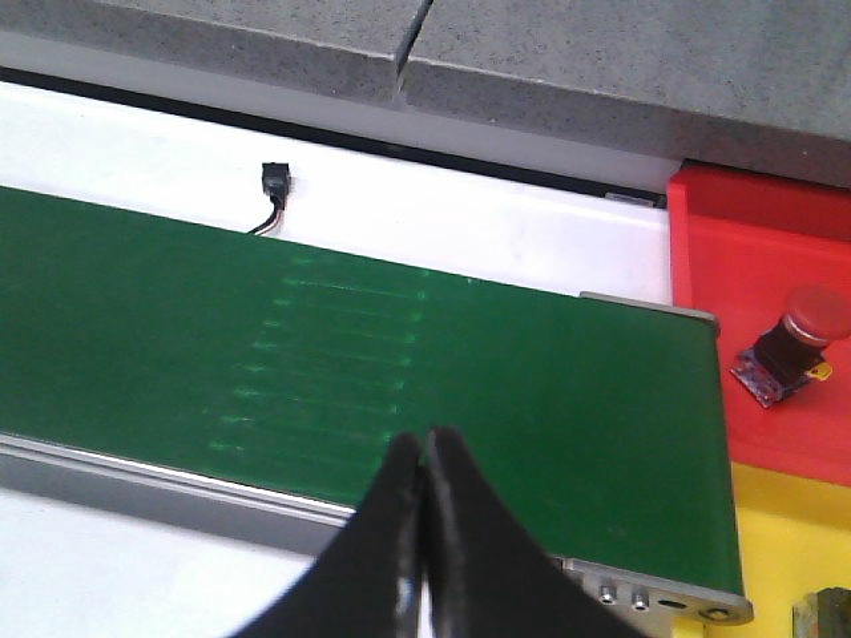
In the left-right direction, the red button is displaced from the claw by 21.6 cm to the right.
